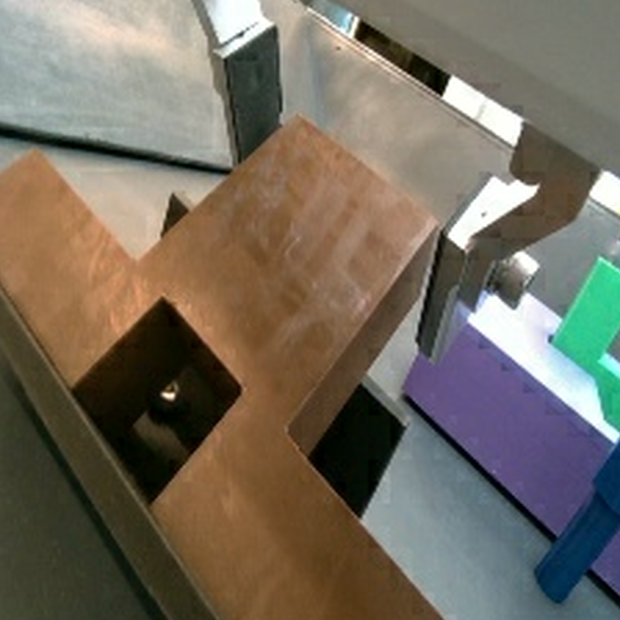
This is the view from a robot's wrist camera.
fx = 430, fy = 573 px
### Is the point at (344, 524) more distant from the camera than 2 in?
Yes

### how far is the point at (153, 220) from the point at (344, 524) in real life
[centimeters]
They're about 22.9 cm apart.

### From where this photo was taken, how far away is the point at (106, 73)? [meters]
0.320 m.

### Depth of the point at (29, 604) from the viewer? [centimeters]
I'd say 10.2 cm.

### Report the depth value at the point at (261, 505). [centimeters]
Looks like 9.7 cm.

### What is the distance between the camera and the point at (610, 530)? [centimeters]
Estimated at 18.2 cm.

